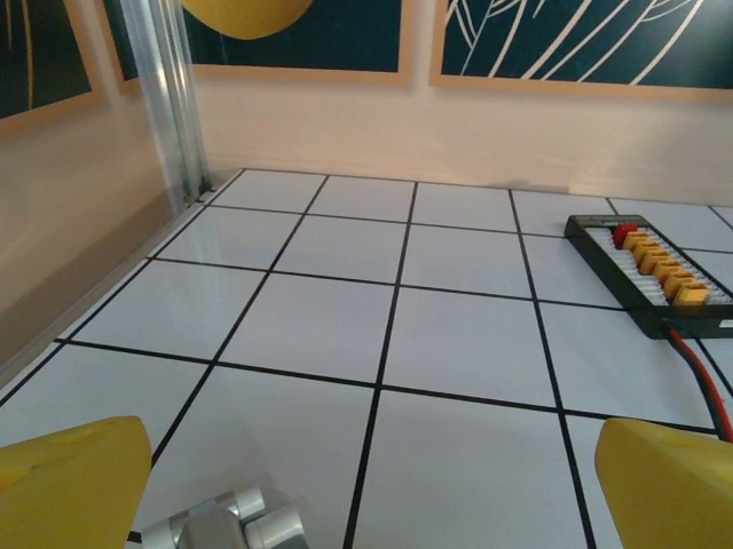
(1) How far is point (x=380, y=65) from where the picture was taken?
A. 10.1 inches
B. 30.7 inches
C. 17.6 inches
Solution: C.
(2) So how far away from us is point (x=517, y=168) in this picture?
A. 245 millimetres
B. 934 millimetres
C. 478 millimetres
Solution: C.
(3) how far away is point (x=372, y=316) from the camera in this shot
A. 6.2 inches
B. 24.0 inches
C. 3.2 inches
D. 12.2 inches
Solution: D.
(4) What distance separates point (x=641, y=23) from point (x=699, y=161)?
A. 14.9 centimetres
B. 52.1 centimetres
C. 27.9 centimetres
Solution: A.
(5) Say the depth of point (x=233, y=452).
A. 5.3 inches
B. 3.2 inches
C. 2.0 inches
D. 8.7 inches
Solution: D.
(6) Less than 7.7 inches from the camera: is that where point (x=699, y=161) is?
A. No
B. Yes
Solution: A.
